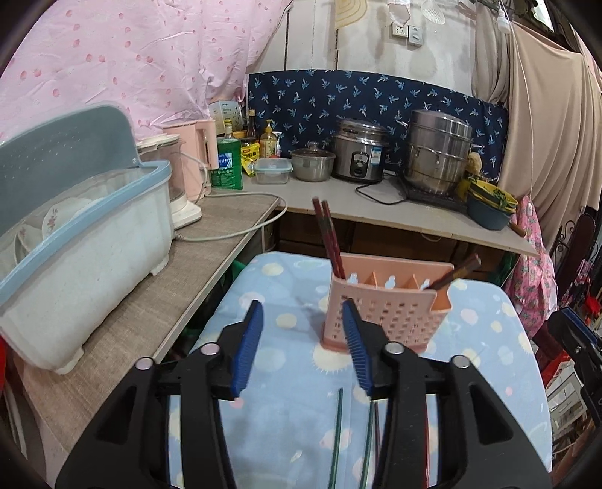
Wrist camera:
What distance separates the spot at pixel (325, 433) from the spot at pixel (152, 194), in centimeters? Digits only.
41.1
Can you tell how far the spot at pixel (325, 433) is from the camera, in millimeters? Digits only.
222
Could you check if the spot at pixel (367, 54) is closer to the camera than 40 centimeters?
no
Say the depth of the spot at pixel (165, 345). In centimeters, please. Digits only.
25.5
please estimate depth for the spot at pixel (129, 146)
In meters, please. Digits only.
0.336
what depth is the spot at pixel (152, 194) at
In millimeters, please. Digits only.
289
